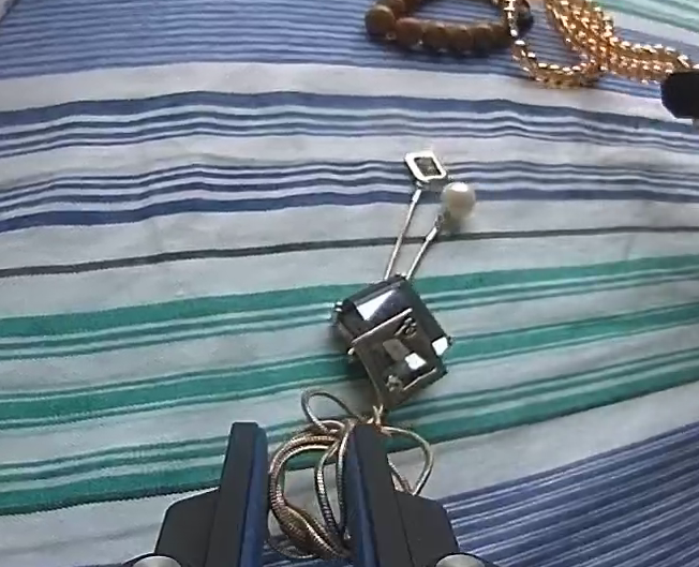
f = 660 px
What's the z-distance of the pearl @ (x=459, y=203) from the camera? about 8.2 in
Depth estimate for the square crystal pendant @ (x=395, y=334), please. about 6.6 in
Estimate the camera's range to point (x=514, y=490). about 6.8 in
